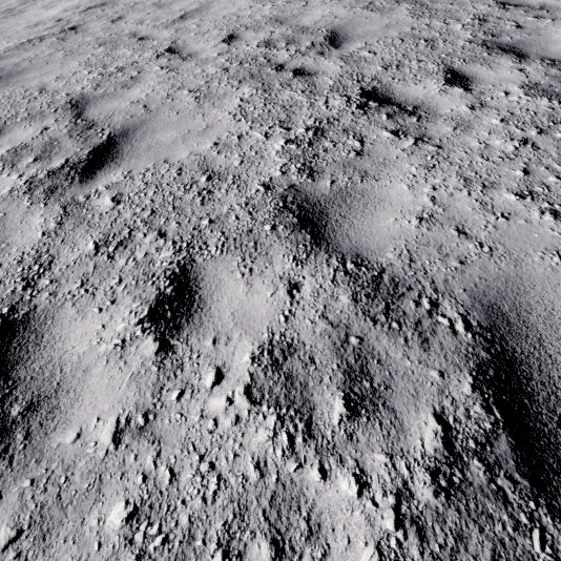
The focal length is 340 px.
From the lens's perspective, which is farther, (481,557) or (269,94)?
(269,94)

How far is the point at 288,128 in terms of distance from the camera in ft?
11.5

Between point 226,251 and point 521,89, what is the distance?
3.71 m

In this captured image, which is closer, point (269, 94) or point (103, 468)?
point (103, 468)

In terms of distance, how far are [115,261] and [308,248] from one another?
1.42 m

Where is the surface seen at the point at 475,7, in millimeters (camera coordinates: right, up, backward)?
(3332, 4663, -5442)

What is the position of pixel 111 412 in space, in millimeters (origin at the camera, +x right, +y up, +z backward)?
(-856, -667, -1773)

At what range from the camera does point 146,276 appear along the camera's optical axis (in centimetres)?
236

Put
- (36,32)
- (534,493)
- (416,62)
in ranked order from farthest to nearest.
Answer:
1. (36,32)
2. (416,62)
3. (534,493)

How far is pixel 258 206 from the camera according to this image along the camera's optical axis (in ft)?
8.92

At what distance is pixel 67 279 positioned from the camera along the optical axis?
7.98 feet

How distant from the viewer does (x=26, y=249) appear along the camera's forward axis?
2709 mm

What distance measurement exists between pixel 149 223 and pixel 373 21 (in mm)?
5543

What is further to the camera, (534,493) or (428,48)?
(428,48)

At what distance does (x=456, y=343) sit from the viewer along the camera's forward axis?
1.77m

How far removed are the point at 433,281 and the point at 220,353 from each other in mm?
1345

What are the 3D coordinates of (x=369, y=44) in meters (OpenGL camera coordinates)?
(1.34, 3.56, -4.88)

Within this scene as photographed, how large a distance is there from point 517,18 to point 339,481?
6.92m

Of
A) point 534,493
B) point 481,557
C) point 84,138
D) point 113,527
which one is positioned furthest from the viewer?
point 84,138

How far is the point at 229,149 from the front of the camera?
132 inches

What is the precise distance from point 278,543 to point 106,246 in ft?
7.35

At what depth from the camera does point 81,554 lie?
1403mm

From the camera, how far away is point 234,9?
717 centimetres
